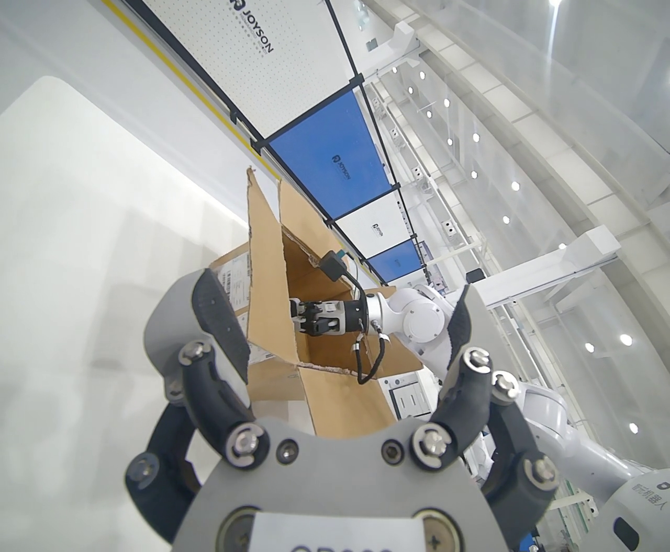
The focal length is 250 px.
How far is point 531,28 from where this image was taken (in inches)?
145.77

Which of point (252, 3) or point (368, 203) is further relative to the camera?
point (368, 203)

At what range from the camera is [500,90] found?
485.4 centimetres

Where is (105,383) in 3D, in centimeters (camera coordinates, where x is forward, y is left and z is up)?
(25.4, 25.3, -11.6)

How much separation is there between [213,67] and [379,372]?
2439 mm

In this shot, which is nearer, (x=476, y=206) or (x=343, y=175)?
(x=343, y=175)

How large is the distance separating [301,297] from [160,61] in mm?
2105

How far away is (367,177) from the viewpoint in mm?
2936

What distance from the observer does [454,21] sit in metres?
5.125

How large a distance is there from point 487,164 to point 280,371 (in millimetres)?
6852

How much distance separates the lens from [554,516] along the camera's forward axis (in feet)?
15.670

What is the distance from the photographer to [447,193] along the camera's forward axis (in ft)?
22.337

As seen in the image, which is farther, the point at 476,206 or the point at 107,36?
the point at 476,206

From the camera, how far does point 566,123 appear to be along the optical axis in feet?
13.171

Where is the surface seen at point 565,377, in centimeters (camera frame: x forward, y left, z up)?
(503.3, -479.1, -216.7)

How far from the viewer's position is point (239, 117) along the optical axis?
6.977 feet

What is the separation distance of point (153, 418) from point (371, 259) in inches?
166.33

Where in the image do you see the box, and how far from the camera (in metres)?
(266,272), 0.297 metres
